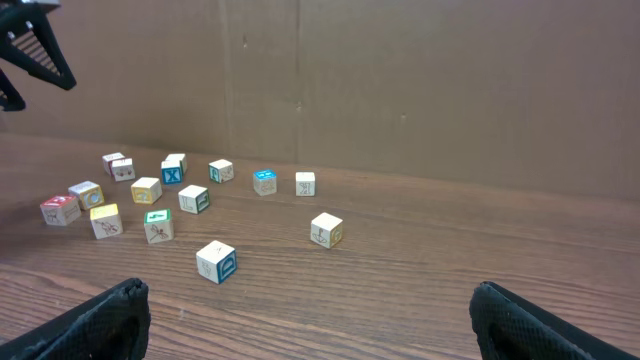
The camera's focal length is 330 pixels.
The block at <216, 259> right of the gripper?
no
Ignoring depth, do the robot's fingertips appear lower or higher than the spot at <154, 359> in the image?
higher
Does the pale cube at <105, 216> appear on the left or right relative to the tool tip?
left
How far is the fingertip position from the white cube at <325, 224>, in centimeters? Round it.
31 cm
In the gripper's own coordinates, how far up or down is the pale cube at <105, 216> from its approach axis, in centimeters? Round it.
down by 14 cm
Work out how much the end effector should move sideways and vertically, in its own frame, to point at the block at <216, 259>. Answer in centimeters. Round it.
left by 11 cm, down by 15 cm
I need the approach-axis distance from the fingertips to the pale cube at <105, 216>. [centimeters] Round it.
28 cm
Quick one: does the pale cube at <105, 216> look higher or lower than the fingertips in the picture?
higher
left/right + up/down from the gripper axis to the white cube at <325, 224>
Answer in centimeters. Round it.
right by 1 cm, down by 15 cm
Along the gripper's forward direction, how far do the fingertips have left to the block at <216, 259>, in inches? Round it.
8 in
